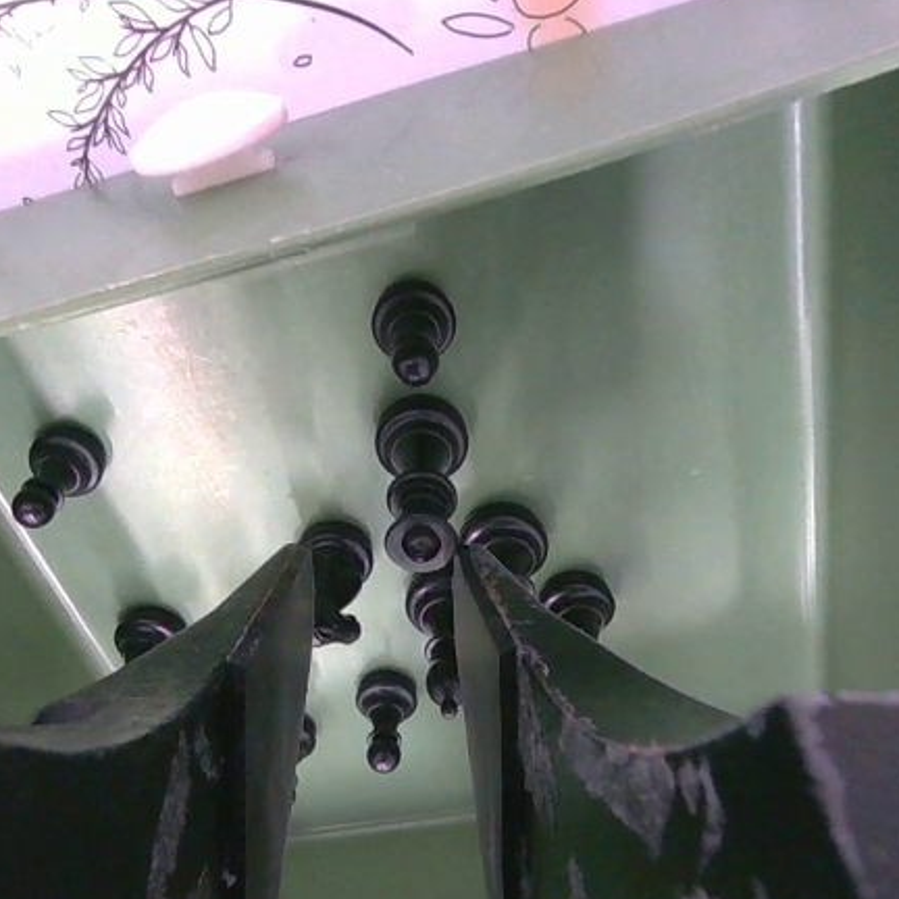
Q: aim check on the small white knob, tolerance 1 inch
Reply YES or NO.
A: NO
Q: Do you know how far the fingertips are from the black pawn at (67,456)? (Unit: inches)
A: 2.8 inches
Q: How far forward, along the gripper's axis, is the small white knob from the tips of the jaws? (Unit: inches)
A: 0.5 inches
